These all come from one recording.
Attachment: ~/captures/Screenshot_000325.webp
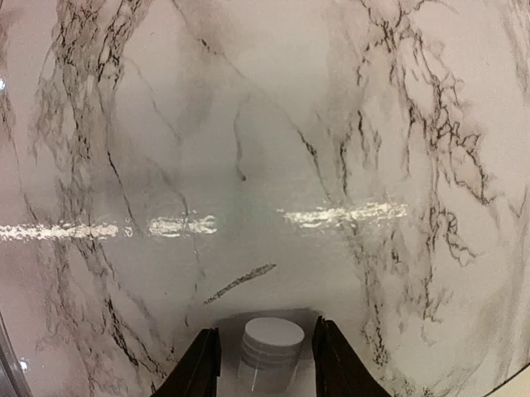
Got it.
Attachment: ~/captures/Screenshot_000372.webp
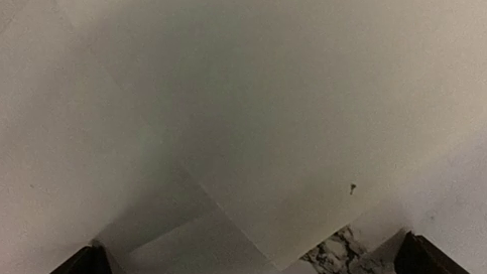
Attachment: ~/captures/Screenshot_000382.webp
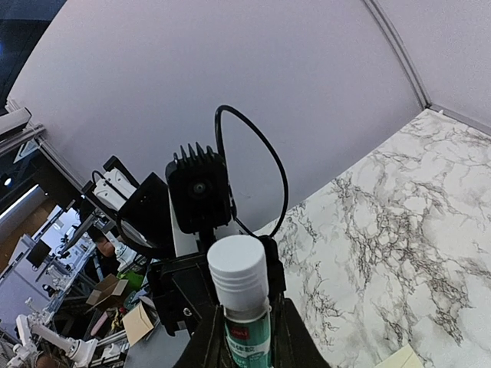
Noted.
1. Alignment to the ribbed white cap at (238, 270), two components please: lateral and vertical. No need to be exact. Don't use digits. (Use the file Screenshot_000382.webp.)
zero centimetres left, then three centimetres up
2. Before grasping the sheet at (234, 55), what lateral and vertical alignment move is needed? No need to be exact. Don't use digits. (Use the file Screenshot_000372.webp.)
zero centimetres left, then six centimetres up
